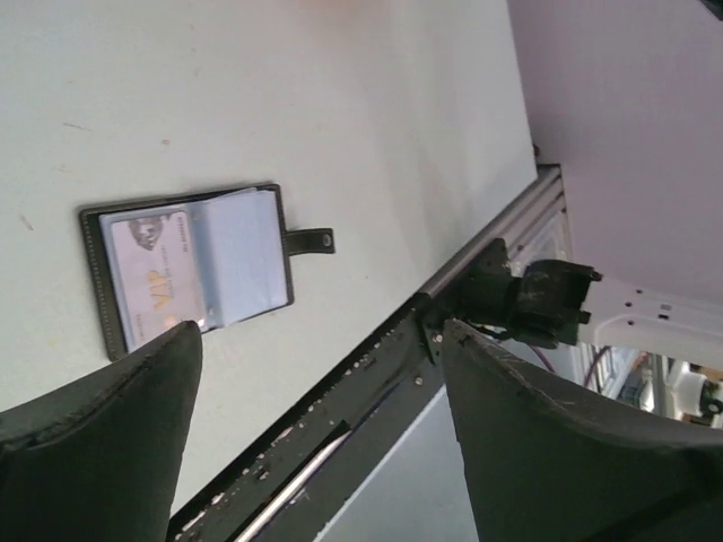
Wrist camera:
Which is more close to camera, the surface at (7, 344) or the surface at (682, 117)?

the surface at (7, 344)

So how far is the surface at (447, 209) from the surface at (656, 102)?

332 mm

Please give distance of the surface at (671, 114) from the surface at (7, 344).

771 mm

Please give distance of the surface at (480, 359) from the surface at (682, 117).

700 mm

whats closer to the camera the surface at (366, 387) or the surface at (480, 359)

the surface at (480, 359)

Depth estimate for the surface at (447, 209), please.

587 mm

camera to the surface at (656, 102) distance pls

665 mm

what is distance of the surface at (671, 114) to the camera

663 mm

